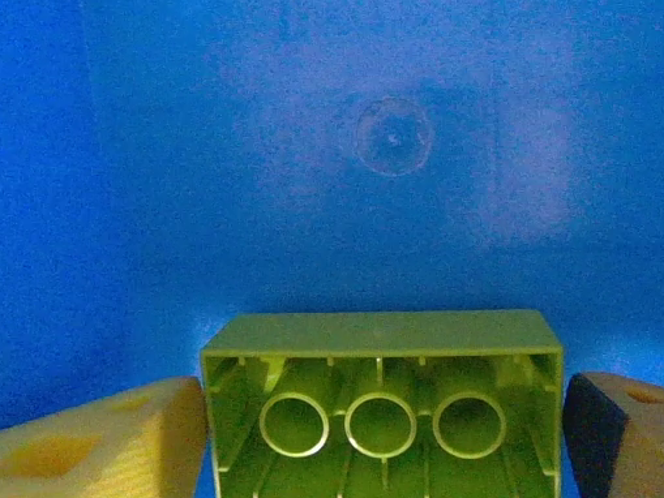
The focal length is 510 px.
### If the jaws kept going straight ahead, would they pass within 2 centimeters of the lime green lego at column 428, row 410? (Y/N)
Y

